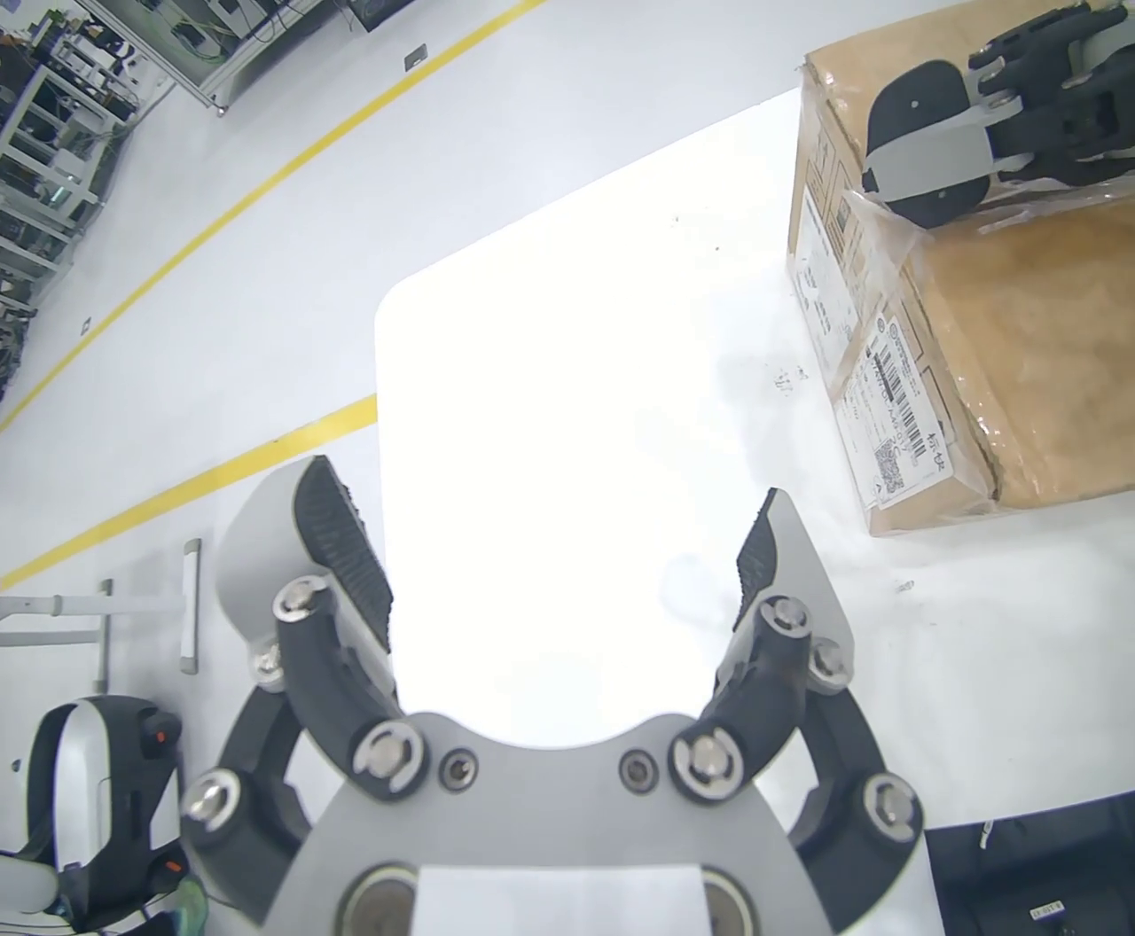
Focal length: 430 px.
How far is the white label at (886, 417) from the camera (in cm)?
22.2
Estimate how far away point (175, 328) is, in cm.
195.8
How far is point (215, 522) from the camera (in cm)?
151.1
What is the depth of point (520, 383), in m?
0.43
